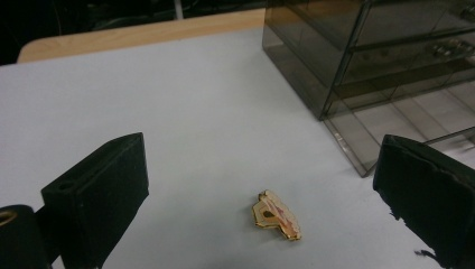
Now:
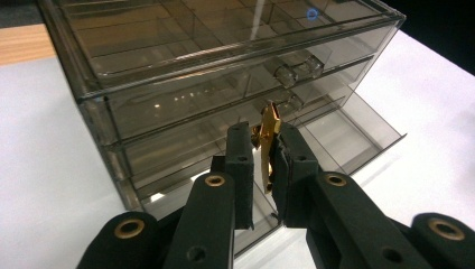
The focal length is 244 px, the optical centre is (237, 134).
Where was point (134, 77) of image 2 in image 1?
out of view
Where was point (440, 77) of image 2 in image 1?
out of view
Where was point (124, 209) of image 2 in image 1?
[315, 119]
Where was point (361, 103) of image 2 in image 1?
out of view
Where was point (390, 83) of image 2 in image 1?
out of view
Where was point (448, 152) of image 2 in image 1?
out of view
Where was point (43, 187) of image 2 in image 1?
[258, 101]
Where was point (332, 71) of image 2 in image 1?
out of view
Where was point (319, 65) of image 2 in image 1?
out of view
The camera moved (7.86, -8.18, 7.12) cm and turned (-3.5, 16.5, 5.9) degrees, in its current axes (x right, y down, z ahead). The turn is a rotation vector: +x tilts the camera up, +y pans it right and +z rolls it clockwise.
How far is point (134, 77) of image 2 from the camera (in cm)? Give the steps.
In image 1: out of view, so can't triangulate
Depth by eye ≈ 9.6 cm
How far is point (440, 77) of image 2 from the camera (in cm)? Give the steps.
In image 1: out of view, so can't triangulate
Depth by eye ≈ 35.5 cm
